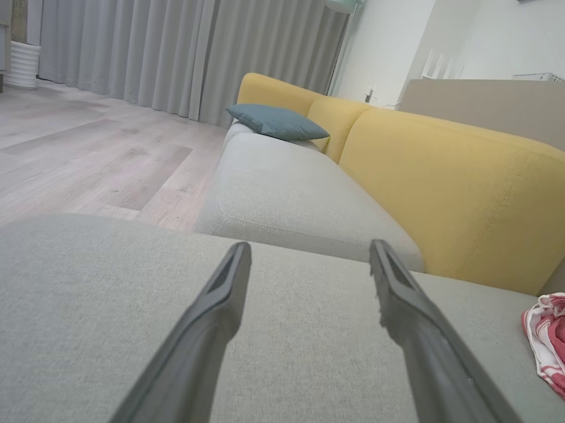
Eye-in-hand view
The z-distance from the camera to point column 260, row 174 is 0.883 m.
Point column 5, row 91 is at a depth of 2.458 m.
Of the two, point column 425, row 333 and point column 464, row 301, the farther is point column 464, row 301.
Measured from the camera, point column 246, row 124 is 1.813 m away.
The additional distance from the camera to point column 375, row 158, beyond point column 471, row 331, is 0.887 m.
